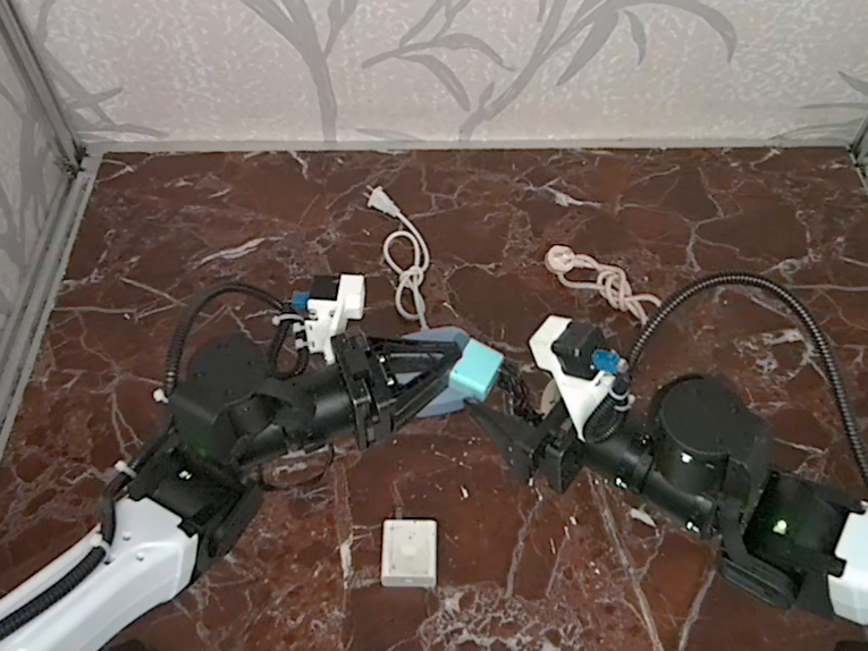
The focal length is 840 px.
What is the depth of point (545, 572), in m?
0.85
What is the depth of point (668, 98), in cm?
123.0
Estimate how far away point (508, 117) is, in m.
1.25
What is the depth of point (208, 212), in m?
1.17
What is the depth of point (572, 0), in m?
1.10
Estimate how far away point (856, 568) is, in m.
0.53
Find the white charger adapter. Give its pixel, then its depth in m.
(410, 559), 0.835 m
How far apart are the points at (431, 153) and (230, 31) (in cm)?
33.5
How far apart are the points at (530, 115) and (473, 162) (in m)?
0.11
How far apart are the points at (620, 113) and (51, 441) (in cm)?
87.5
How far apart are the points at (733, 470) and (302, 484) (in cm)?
51.5
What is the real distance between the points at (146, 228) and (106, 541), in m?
0.67
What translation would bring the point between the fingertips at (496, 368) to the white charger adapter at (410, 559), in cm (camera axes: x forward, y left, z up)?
12.1, 7.7, -21.3
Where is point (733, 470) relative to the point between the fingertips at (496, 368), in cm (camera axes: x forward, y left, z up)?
-16.7, -14.3, -3.8
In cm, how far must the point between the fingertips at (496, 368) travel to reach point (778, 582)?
26.4
